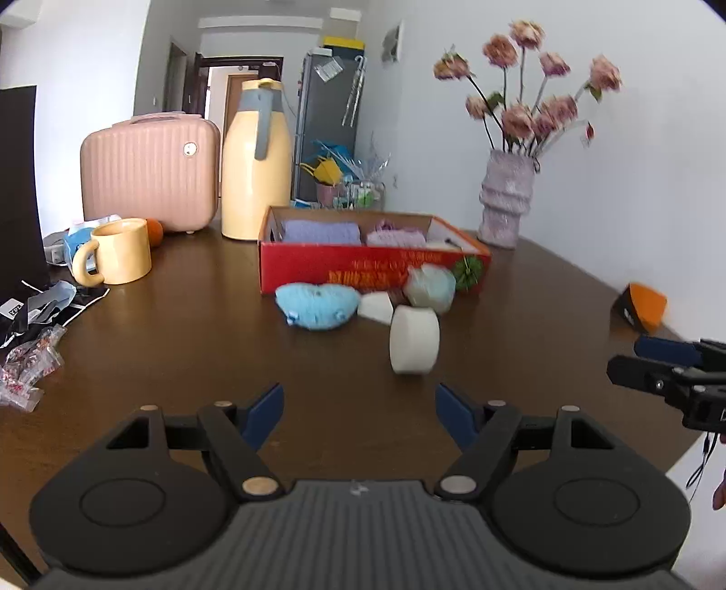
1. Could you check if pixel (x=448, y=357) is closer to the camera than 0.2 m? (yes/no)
No
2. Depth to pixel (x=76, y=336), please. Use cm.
Around 27.8 cm.
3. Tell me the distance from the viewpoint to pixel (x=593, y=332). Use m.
Depth: 0.426 m.
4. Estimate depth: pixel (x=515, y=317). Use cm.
Its depth is about 44.1 cm.
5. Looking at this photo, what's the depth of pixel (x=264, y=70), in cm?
Pixel (x=264, y=70) sits about 368.3 cm away.
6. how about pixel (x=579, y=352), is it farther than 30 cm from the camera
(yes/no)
Yes
